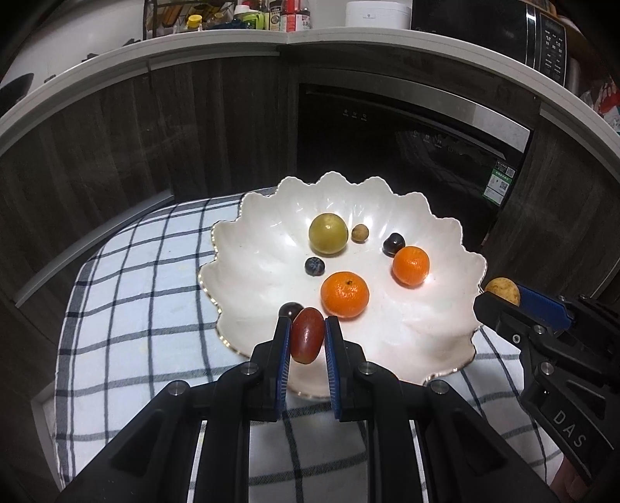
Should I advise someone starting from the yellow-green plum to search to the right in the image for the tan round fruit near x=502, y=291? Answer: Yes.
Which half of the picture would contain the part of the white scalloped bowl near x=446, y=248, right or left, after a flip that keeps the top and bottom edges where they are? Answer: Left.
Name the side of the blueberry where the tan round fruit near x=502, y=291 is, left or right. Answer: Right.
